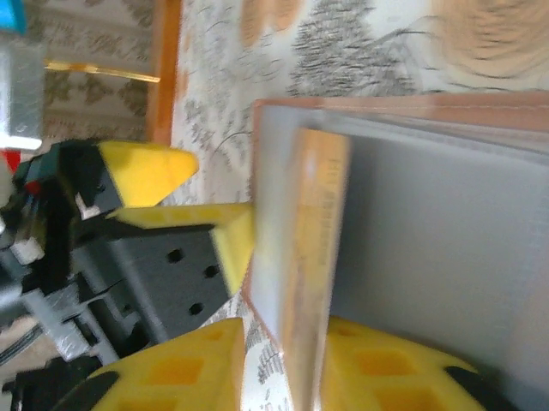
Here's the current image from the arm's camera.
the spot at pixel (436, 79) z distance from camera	0.079 metres
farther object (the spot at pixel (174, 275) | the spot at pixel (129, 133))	The spot at pixel (129, 133)
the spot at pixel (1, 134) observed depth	0.119 metres
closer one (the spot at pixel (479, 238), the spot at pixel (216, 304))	The spot at pixel (479, 238)
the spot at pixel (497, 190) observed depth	0.064 metres
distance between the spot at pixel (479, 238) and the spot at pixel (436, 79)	0.039 metres
